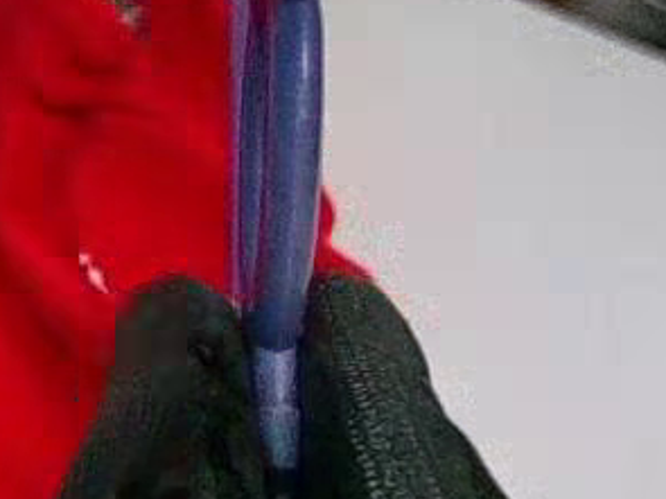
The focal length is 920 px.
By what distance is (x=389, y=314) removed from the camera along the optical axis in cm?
8.5

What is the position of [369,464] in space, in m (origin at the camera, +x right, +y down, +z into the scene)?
(0.002, 0.015, 0.066)

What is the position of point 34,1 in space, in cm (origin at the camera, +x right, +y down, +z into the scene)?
(-7.5, -6.3, 22.3)

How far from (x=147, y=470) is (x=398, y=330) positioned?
0.095 feet

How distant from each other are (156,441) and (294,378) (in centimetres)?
2.0

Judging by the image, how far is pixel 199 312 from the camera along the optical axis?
0.257 feet

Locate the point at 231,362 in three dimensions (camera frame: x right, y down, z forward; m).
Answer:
(-0.009, 0.009, 0.076)

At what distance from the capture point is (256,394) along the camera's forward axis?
0.259 ft

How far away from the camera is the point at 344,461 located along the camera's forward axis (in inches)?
2.66

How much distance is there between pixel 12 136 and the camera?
0.740ft

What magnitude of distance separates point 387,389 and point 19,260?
16.7 centimetres

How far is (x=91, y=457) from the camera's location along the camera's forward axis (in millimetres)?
67

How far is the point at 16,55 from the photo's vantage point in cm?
22.7

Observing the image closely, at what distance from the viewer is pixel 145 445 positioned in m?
0.06

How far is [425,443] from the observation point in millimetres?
69
